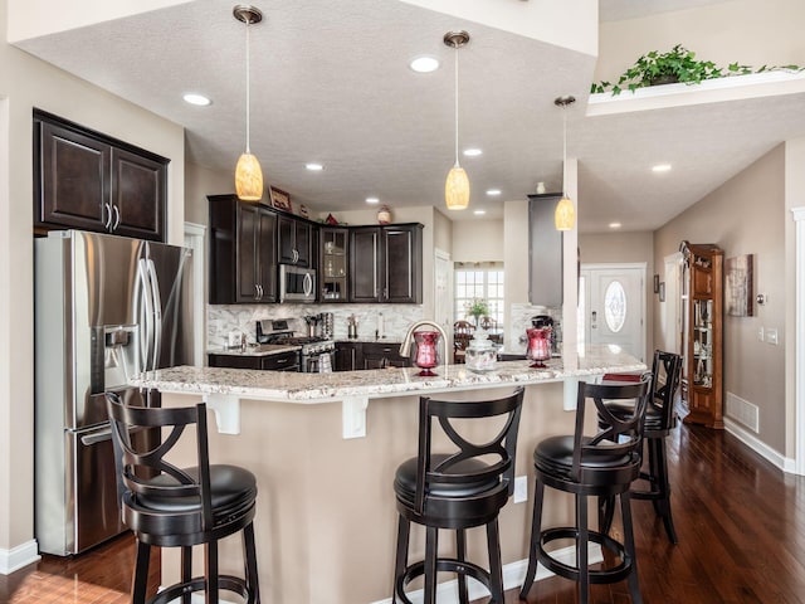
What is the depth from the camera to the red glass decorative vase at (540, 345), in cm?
255.5
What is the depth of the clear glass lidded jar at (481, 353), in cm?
233.4
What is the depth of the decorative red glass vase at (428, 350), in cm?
219.3
